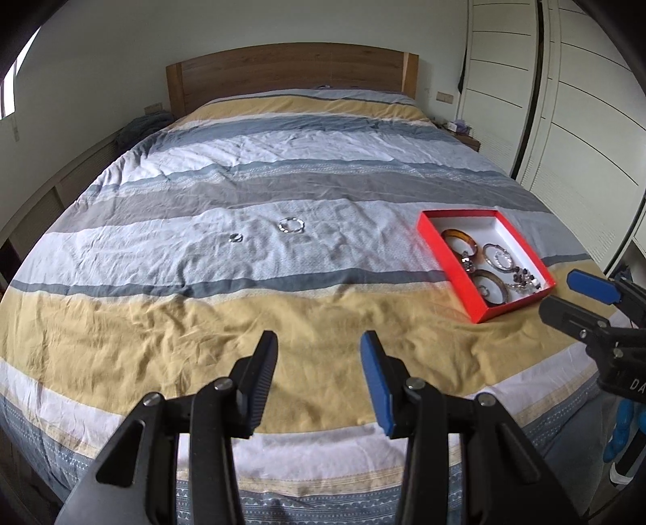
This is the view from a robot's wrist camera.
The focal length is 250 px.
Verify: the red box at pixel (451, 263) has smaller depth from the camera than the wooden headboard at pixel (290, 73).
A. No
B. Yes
B.
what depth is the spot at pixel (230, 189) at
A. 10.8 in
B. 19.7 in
B.
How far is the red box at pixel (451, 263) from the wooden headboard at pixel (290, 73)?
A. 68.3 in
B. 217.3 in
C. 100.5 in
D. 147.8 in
A.
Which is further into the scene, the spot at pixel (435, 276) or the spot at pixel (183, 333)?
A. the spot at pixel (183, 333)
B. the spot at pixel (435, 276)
B.
